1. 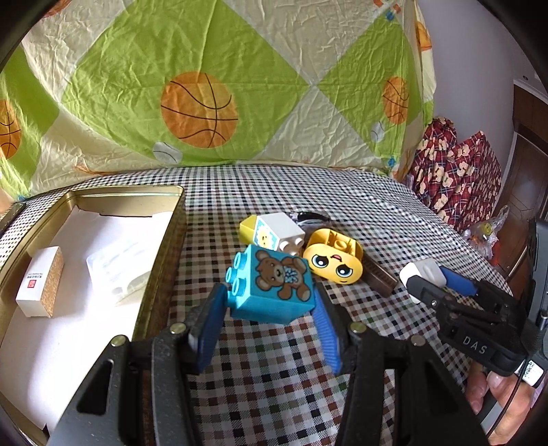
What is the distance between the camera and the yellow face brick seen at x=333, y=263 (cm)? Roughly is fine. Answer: 19
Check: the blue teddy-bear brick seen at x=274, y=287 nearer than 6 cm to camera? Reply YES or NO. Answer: NO.
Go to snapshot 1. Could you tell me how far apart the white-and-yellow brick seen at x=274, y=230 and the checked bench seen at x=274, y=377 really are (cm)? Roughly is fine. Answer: 12
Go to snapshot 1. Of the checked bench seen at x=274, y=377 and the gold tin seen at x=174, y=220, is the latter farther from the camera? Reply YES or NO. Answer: YES.
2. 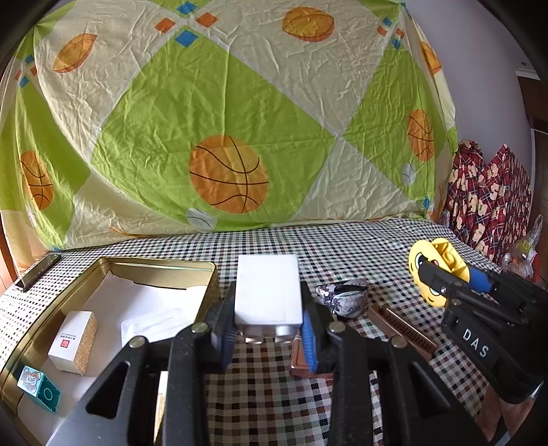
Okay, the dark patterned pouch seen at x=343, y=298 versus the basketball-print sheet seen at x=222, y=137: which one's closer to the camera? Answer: dark patterned pouch
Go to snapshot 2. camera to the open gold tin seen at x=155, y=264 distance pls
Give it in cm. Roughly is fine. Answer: 25
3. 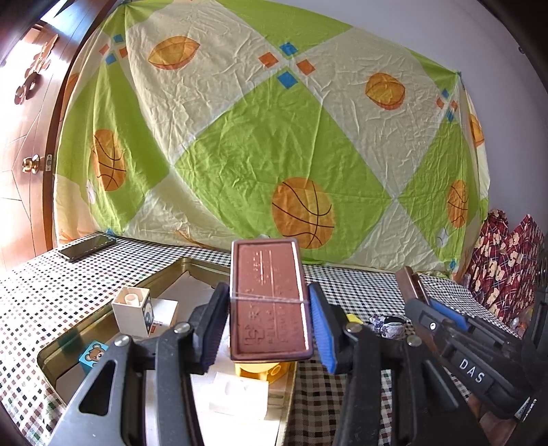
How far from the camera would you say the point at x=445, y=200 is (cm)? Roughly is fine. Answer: 47
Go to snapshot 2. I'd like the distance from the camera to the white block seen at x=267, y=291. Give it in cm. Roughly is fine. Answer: 10
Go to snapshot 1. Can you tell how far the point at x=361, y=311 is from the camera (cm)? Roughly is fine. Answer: 18
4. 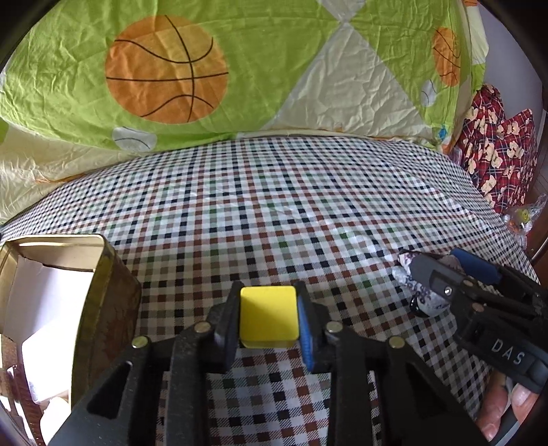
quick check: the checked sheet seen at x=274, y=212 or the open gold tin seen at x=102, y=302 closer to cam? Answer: open gold tin
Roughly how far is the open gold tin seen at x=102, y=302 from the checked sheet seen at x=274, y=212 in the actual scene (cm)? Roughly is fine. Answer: 16
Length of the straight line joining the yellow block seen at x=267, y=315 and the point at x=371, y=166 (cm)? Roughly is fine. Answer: 26
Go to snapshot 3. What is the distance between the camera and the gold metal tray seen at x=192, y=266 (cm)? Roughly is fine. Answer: 32
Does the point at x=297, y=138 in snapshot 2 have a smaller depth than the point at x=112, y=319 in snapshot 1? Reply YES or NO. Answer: NO.
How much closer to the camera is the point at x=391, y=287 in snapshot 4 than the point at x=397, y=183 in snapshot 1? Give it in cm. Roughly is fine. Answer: 37
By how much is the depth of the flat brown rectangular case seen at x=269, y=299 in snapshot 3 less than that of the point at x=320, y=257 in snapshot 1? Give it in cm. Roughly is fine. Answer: 9
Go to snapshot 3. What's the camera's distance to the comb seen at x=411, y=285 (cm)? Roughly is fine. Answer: 15
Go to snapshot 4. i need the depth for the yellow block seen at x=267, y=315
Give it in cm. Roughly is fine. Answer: 10
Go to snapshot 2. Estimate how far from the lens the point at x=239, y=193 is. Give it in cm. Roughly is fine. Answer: 40
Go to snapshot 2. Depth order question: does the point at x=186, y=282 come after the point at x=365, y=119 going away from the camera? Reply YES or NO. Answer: NO.
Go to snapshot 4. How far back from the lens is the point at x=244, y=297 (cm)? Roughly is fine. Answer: 10
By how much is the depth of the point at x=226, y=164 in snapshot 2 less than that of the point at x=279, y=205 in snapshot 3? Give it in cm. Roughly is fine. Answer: 8
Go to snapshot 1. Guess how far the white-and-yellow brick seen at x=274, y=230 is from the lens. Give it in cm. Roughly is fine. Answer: 18
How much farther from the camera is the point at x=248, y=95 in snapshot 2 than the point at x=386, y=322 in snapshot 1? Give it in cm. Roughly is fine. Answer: 16
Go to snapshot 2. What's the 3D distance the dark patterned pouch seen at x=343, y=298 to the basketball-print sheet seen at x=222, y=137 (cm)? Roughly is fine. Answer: 33
